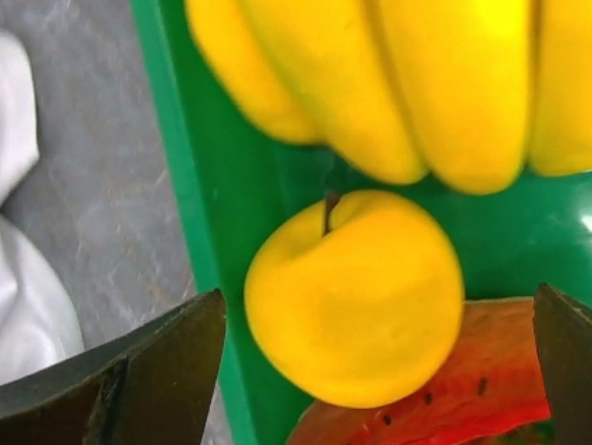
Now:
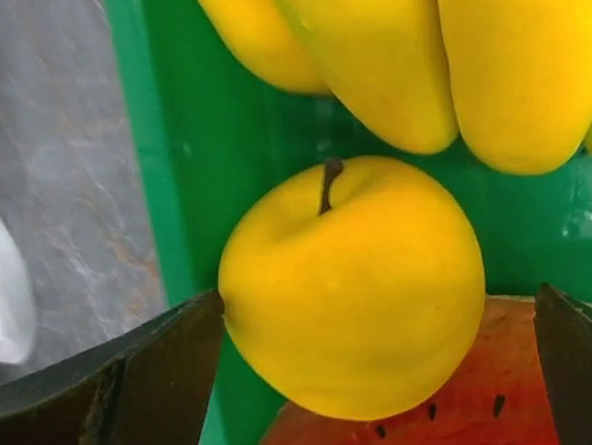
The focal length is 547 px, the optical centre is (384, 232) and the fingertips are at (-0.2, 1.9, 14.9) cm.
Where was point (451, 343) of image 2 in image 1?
[437, 337]
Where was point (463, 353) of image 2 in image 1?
[449, 346]
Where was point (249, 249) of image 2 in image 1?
[266, 270]
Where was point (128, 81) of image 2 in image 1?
[168, 141]
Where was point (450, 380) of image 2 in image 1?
[441, 370]
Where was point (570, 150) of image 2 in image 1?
[512, 168]
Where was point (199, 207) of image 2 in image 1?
[227, 241]
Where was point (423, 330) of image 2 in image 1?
[413, 327]
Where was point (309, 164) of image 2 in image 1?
[314, 201]
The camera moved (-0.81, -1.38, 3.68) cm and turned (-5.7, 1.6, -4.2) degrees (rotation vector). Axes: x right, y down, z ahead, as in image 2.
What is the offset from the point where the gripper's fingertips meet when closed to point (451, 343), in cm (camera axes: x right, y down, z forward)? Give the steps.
Match in image 1: (437, 337)
Lens distortion: small
With the camera's turn undone = (437, 337) rotated by (5.7, -1.6, 4.2) degrees = (415, 284)
Parallax in y = 284 − 343 = -59 px
Pixels from centre = 284 − 232 = 52 px
Depth = (focal length × move down − pixels from centre × move ahead) ÷ parallax = (547 × (-1.38) − 52 × 3.68) ÷ (-59) = (-754.86 − 191.36) ÷ (-59) = -946.22 ÷ (-59) = 16.0 cm
Right of the camera = (x − centre x) × depth ÷ focal length = (451 − 384) × 16.0 ÷ 547 = 2.0 cm
Down from the camera = (y − centre y) × depth ÷ focal length = (343 − 232) × 16.0 ÷ 547 = 3.2 cm
Offset = (right, down, depth) − fingertips = (2.0, 3.2, 16.0) − (-0.2, 1.9, 14.9) = (2.2, 1.3, 1.1) cm
Is that point where the fingertips would close? maybe
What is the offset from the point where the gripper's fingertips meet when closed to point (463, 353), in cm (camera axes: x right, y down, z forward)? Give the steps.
Match in image 1: (449, 346)
Lens distortion: small
With the camera's turn undone = (449, 346) rotated by (5.7, -1.6, 4.2) degrees = (426, 294)
Parallax in y = 294 − 353 = -59 px
Pixels from centre = 294 − 232 = 62 px
Depth = (focal length × move down − pixels from centre × move ahead) ÷ parallax = (547 × (-1.38) − 62 × 3.68) ÷ (-59) = (-754.86 − 228.16) ÷ (-59) = -983.02 ÷ (-59) = 16.7 cm
Right of the camera = (x − centre x) × depth ÷ focal length = (463 − 384) × 16.7 ÷ 547 = 2.4 cm
Down from the camera = (y − centre y) × depth ÷ focal length = (353 − 232) × 16.7 ÷ 547 = 3.7 cm
Offset = (right, down, depth) − fingertips = (2.4, 3.7, 16.7) − (-0.2, 1.9, 14.9) = (2.6, 1.8, 1.8) cm
Is that point where the fingertips would close? no
